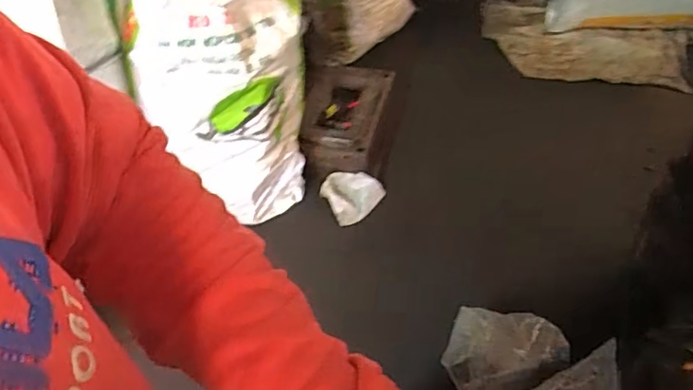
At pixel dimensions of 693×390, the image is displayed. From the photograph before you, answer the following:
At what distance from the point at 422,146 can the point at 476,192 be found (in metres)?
0.318

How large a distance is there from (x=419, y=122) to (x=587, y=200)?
0.762 meters

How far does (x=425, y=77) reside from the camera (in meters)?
2.418

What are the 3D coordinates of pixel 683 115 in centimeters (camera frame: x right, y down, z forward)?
(111.9, -26.2, 189.9)

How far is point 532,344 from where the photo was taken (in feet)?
3.993

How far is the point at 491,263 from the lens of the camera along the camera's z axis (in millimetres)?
1977

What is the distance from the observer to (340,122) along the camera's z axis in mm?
1707

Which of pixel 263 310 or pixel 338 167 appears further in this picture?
pixel 338 167

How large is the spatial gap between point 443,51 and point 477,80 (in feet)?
0.702

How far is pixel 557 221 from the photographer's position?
1951 mm

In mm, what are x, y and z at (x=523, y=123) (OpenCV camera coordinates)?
(682, -275, 2210)

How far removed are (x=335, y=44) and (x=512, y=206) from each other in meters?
0.871

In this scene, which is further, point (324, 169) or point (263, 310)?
point (324, 169)

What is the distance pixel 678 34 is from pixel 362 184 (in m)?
1.513

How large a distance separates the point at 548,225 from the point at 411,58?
0.943 metres

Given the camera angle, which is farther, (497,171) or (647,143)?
(497,171)

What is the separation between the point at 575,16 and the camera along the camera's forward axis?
2246 mm

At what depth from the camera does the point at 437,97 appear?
2393 mm

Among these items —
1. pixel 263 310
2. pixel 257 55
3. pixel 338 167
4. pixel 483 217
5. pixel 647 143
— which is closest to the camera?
pixel 263 310

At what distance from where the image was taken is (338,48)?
207.7 cm

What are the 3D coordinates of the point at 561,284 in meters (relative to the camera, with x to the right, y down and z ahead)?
(0.677, 0.282, 1.805)

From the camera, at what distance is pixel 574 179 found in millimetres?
1994

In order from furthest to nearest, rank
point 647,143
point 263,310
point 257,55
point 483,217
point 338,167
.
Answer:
point 483,217, point 647,143, point 338,167, point 257,55, point 263,310
